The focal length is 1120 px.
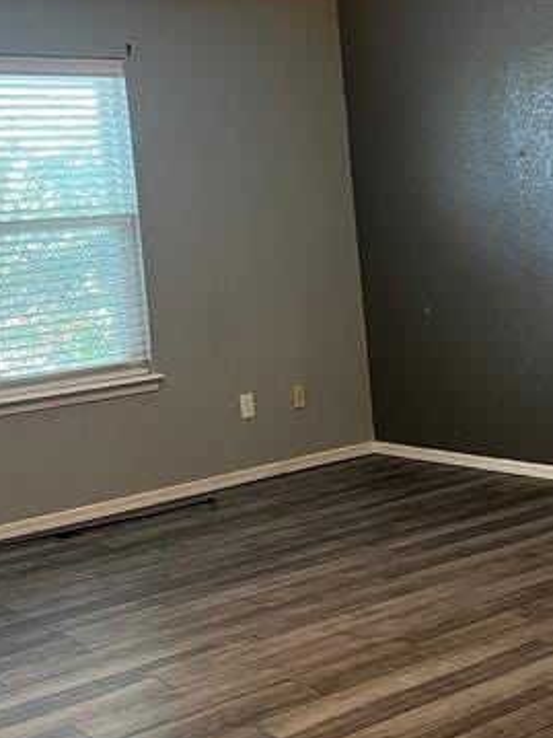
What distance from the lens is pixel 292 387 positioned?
5.51 m

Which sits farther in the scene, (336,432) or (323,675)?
(336,432)

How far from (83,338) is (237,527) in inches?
42.6

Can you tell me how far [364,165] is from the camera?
18.3 ft

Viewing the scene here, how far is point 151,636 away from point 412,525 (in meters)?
1.30

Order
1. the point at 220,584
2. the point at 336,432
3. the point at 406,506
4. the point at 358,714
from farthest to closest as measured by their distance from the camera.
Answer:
the point at 336,432
the point at 406,506
the point at 220,584
the point at 358,714

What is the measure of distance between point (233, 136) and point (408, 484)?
1.81 metres

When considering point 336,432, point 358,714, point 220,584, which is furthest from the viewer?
point 336,432

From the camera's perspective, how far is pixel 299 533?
14.3ft

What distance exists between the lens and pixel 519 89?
4.67m

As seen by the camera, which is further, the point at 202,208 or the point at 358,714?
the point at 202,208

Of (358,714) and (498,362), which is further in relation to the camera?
(498,362)

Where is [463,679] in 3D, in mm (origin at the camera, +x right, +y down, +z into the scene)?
(464, 763, 2815)

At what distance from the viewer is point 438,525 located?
4281 mm

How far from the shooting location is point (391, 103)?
5350mm

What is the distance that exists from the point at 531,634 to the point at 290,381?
8.52 ft

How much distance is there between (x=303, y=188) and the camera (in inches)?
217

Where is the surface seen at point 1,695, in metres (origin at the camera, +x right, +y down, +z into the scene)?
(-0.71, 0.85, 3.07)

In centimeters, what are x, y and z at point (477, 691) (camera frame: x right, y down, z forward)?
(49, 77, 273)

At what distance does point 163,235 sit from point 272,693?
2.69m

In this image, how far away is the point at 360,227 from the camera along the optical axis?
5673 millimetres

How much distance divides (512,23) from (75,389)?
96.0 inches

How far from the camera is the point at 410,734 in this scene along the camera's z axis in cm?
255
